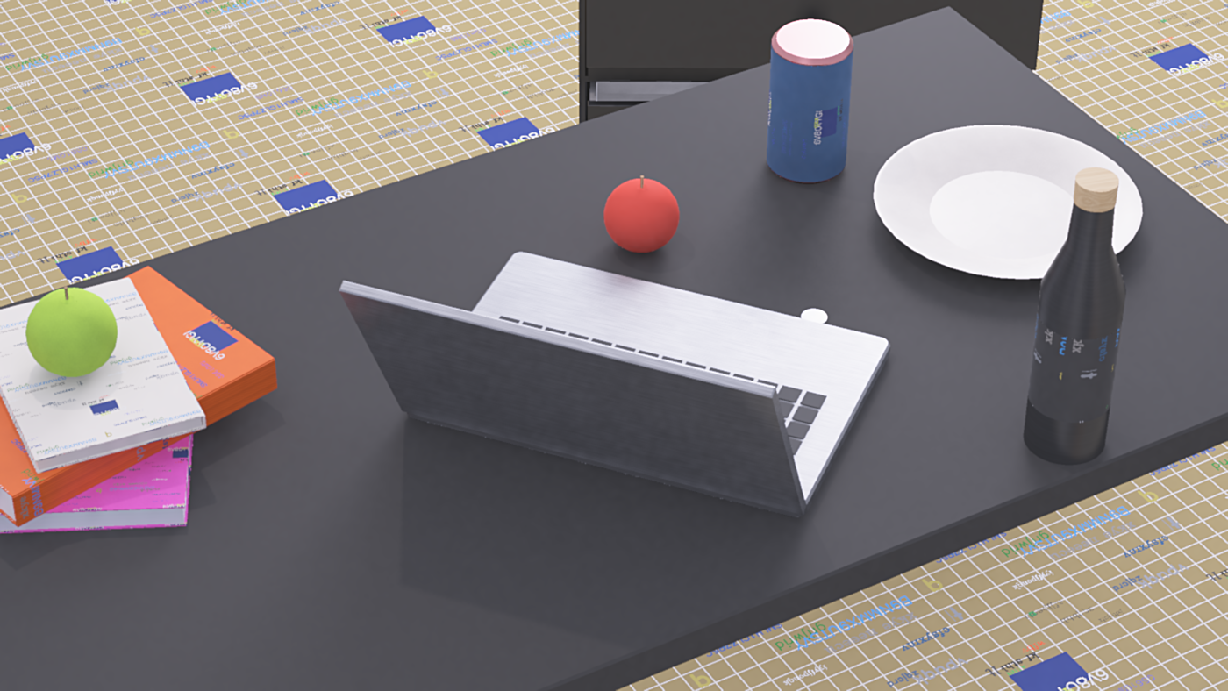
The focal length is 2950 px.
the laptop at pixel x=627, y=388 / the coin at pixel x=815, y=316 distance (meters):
0.3
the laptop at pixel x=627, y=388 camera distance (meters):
2.0
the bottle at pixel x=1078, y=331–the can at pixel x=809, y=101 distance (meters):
0.4
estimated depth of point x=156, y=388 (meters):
2.1
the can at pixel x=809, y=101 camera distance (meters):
2.4
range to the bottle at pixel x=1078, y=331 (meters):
2.1
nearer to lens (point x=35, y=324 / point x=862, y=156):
point x=35, y=324
